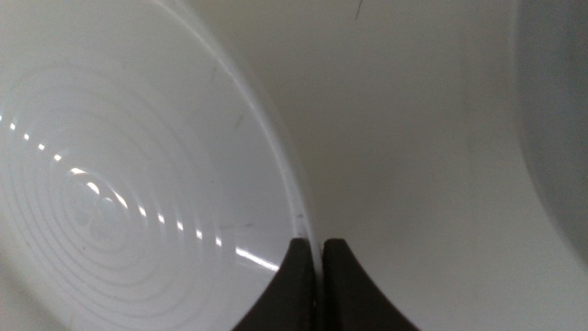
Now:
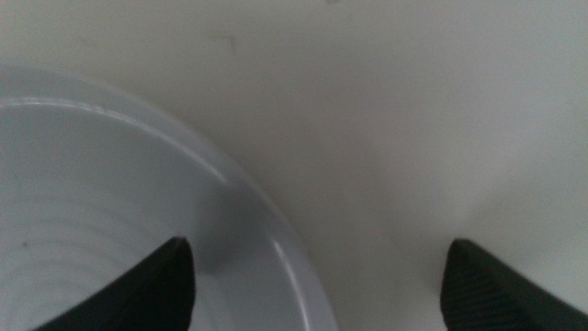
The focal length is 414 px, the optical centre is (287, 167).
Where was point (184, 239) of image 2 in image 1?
moved
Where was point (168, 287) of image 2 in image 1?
on the gripper
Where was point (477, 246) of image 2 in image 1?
on the gripper
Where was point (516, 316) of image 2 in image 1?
on the gripper
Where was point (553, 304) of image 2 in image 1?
on the gripper
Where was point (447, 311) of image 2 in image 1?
on the gripper
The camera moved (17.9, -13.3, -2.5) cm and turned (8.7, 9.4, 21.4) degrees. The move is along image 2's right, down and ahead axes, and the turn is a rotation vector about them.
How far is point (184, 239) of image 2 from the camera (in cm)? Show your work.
Match in image 1: it moved, so can't triangulate
Estimated depth ≈ 12.3 cm
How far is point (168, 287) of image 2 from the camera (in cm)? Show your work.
Match in image 1: it moves with the camera, so can't triangulate
Estimated depth ≈ 10.2 cm
